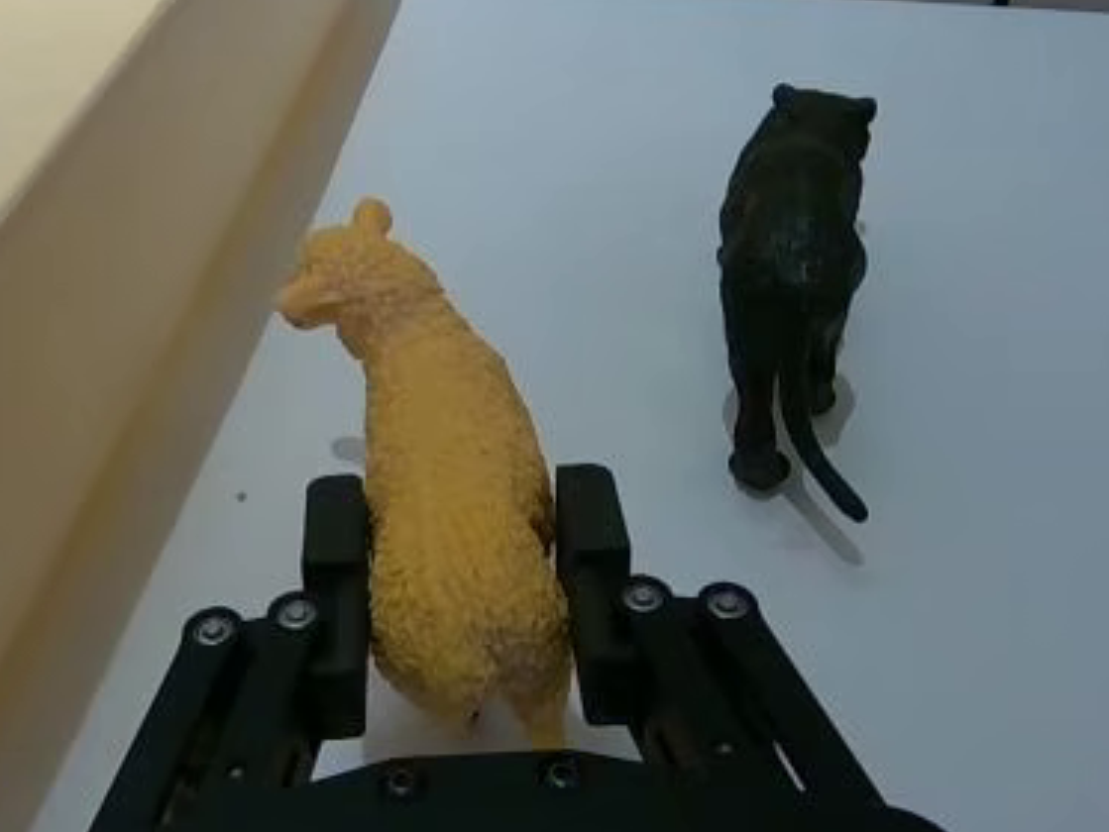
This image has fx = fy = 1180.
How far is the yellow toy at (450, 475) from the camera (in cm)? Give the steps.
Real size ≈ 2.6 cm
Edge pixels: (366, 499), (541, 450)
Size in the image = √((541 − 366)² + (499 − 450)²) = 182 px
Depth = focal length × real size ÷ size in the image = 1180 × 2.6 ÷ 182 = 16.9 cm
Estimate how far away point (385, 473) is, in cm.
16.8
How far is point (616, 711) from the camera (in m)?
0.148
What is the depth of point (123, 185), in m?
0.206
